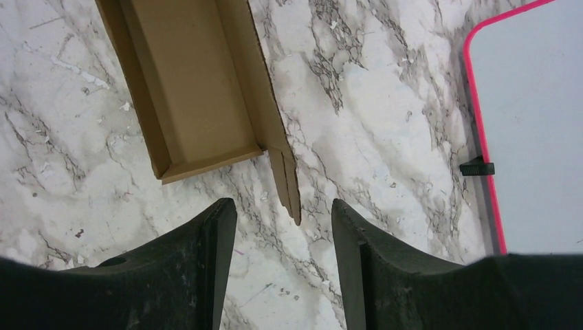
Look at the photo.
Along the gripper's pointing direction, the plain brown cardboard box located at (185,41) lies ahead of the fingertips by 19.3 cm.
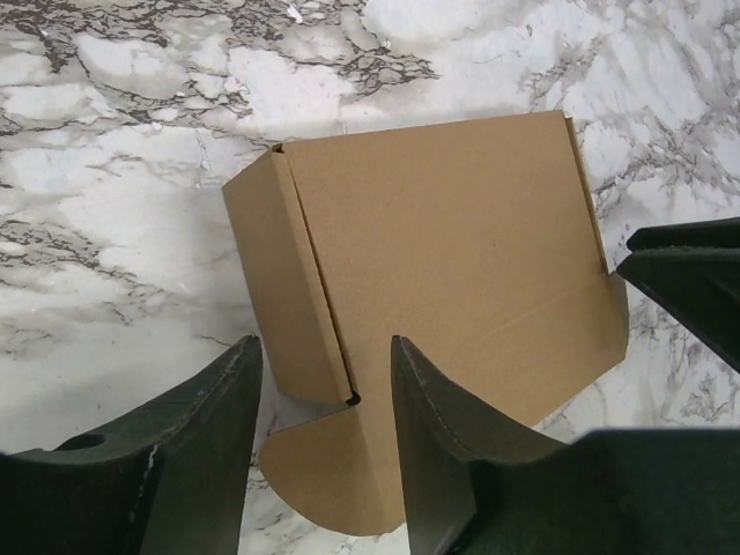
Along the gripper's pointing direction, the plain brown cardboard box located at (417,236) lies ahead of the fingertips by 5.8 cm.
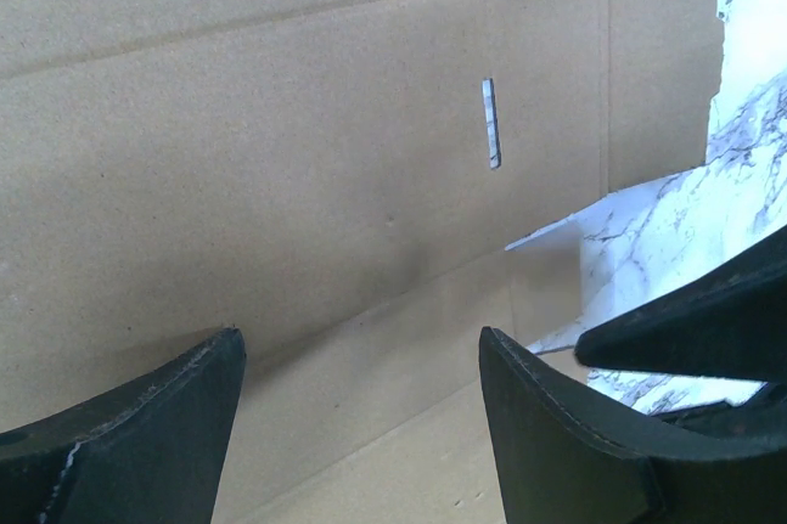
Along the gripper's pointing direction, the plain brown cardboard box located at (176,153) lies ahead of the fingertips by 2.4 cm.
